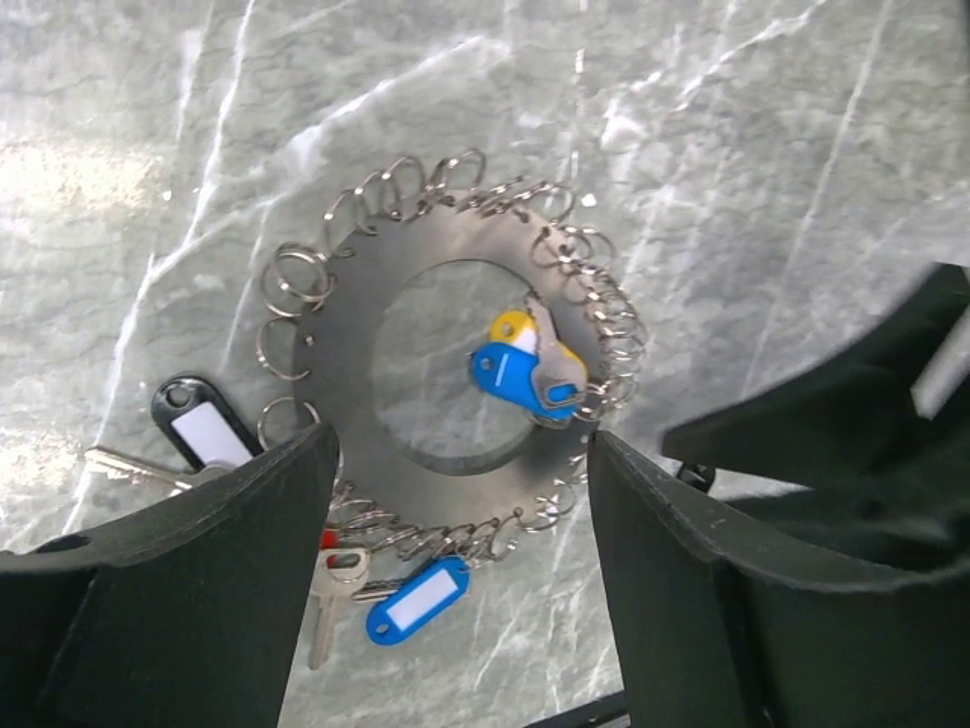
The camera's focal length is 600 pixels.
Best lateral move for the gripper to line up with the blue tag near (443,583): left.
In the image, the sideways direction away from the yellow tag near (517,329) for the gripper is left.
the on-screen vertical direction for getting the yellow tag near (517,329) to the blue tag near (443,583) is down
